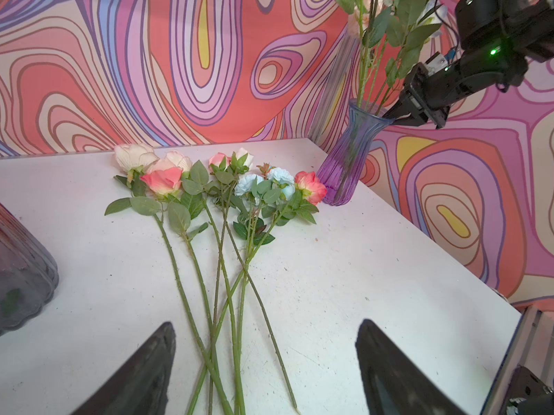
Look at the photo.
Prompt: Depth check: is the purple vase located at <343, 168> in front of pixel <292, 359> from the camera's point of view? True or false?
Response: False.

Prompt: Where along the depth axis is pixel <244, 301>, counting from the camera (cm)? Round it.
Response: Roughly 35 cm.

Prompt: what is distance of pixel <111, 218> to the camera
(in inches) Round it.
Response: Roughly 15 in.

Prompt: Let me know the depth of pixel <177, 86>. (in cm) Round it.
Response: Roughly 55 cm.

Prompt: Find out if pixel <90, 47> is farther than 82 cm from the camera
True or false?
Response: False.

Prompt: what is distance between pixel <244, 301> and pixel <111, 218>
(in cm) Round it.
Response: Roughly 26 cm.

